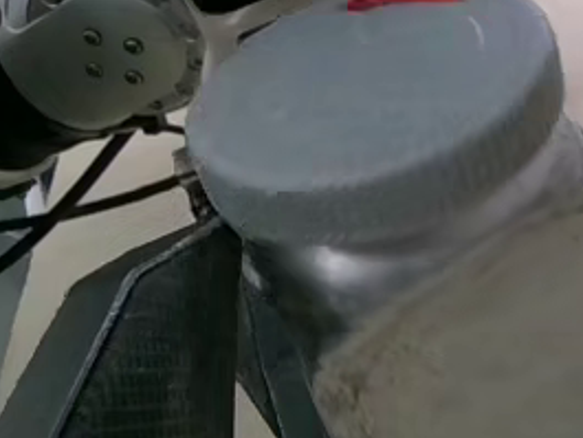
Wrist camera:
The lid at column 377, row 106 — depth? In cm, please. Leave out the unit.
9.2
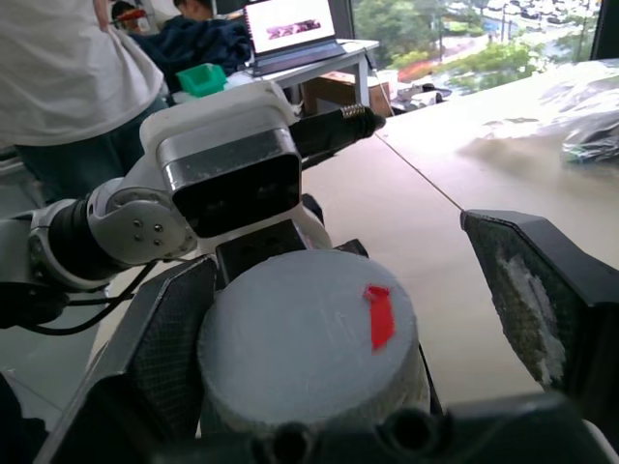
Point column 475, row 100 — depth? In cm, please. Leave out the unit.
60.3
